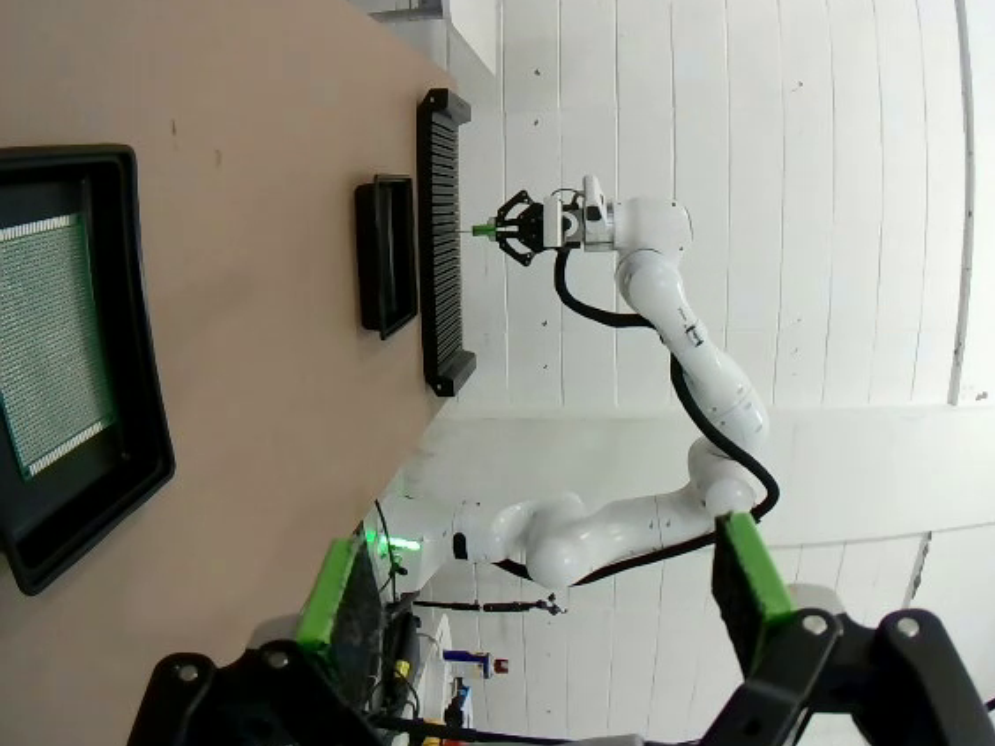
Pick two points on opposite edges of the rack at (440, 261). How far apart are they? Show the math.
Physical span: about 47.9 cm
Edge pixels: (442, 88), (448, 397)
Apparent span = sqrt((448 - 442)^2 + (397 - 88)^2) = 309 px
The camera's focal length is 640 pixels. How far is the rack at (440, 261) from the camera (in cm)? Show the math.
Depth = focal length * physical span / apparent span = 640 * 47.9 / 309 = 99.2 cm
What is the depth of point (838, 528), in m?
2.218
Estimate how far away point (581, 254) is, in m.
2.103
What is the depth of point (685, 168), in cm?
198.8
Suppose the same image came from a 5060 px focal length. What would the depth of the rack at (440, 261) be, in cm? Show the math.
Depth = focal length * physical span / apparent span = 5060 * 47.9 / 309 = 784.4 cm
